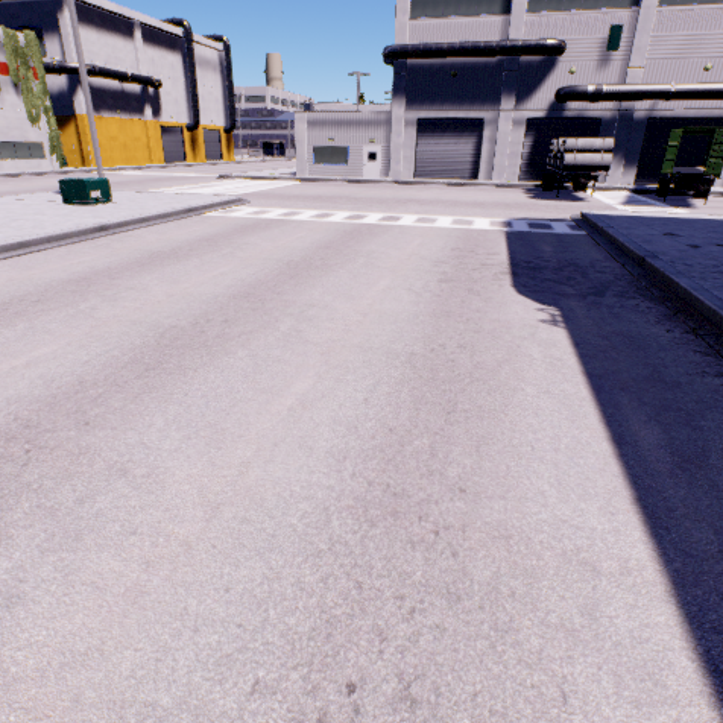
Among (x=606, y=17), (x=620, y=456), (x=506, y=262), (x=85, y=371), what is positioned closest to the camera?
(x=620, y=456)

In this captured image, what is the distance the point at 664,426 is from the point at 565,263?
7.96 metres

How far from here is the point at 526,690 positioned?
104 inches

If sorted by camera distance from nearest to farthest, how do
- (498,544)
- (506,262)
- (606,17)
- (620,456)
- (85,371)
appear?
(498,544)
(620,456)
(85,371)
(506,262)
(606,17)

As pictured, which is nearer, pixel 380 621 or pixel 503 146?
pixel 380 621

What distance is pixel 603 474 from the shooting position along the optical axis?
436 centimetres

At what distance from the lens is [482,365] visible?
21.1 feet

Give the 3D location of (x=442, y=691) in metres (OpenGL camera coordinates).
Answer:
(0.42, -1.73, -2.61)

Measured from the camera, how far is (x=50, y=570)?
128 inches

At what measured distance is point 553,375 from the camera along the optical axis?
619 cm

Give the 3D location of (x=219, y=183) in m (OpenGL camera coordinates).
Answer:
(-10.57, 13.28, -35.53)

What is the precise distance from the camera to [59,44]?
45.7 m

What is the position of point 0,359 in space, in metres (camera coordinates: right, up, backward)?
(-4.76, 0.04, -6.30)

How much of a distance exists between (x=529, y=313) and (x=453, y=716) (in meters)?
6.96

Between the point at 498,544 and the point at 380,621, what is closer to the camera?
the point at 380,621

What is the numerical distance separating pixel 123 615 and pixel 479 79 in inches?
1582

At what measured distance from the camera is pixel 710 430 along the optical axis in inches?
200

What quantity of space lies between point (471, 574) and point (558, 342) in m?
4.80

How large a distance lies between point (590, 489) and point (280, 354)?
13.4 ft

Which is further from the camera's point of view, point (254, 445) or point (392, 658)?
point (254, 445)

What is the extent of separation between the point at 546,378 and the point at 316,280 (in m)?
5.65

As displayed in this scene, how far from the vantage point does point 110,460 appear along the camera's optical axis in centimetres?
435

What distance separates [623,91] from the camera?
32071mm
